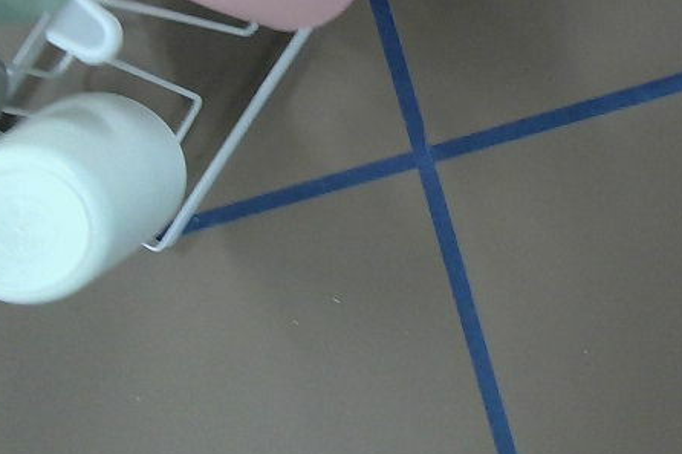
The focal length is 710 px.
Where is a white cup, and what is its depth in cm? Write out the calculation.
Pixel: (81, 185)
Opposite edges: (12, 130), (111, 267)
Apparent size = sqrt((111 - 12)^2 + (267 - 130)^2) = 169 px
True size: about 5.8 cm
Depth = focal length * true size / apparent size = 710 * 5.8 / 169 = 24.4 cm
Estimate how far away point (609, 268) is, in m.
0.374
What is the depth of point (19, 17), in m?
0.309
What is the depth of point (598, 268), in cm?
37.4
